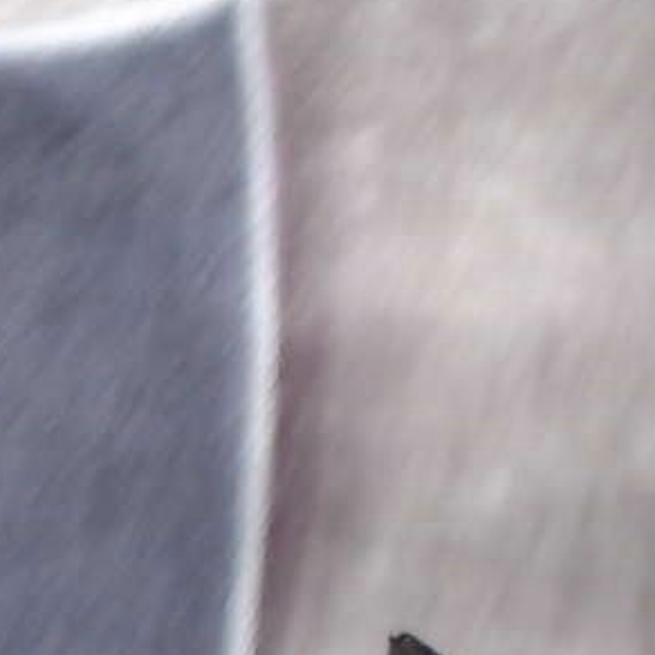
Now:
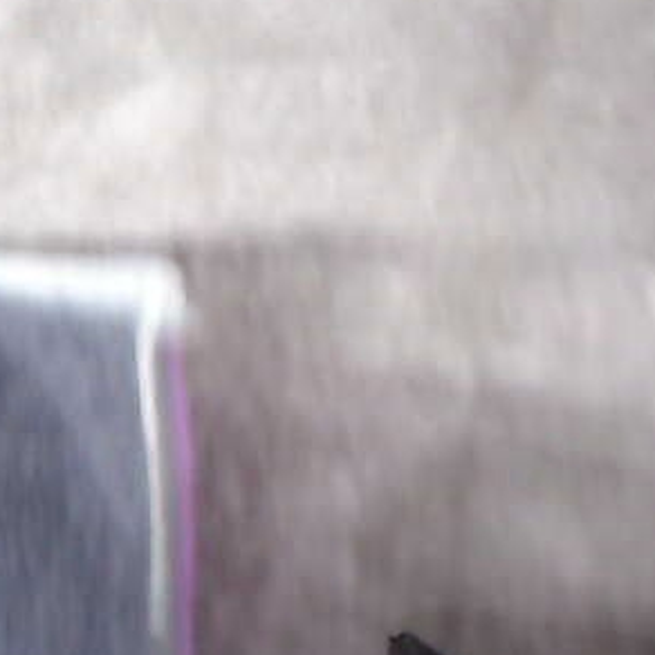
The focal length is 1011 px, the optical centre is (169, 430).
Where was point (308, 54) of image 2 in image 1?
out of view
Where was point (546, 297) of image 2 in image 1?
out of view
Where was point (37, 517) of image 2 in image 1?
[119, 221]
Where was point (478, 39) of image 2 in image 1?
out of view
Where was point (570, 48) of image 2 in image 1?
out of view
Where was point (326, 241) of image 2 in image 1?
out of view
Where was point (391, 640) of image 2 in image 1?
on the gripper
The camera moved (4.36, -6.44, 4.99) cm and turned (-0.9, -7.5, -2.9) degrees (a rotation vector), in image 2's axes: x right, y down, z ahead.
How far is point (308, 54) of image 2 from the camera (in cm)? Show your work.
Same point in image 1: out of view, so can't triangulate
Depth ≈ 15.8 cm
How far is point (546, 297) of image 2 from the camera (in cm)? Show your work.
Same point in image 1: out of view, so can't triangulate
Depth ≈ 12.6 cm
